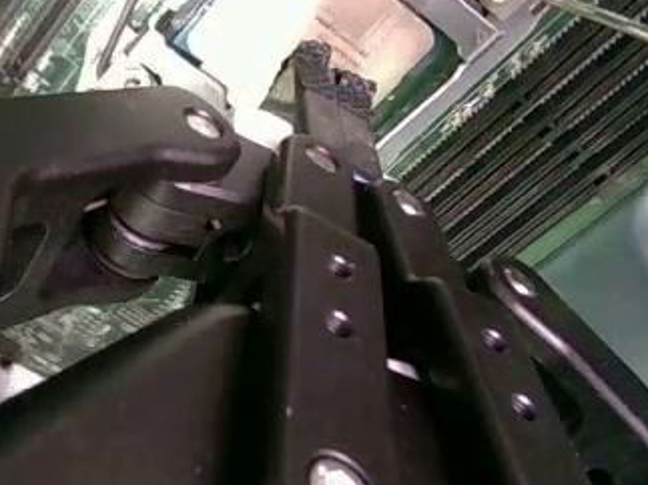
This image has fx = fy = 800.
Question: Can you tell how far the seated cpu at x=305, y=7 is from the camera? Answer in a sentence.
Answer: Measured from the camera, the seated cpu at x=305, y=7 is 0.167m away.

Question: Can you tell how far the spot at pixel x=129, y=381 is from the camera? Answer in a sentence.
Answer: Measured from the camera, the spot at pixel x=129, y=381 is 0.072m away.

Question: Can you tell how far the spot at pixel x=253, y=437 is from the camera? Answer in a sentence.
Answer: Measured from the camera, the spot at pixel x=253, y=437 is 0.070m away.

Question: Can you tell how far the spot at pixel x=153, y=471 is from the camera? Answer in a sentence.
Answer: Measured from the camera, the spot at pixel x=153, y=471 is 0.066m away.

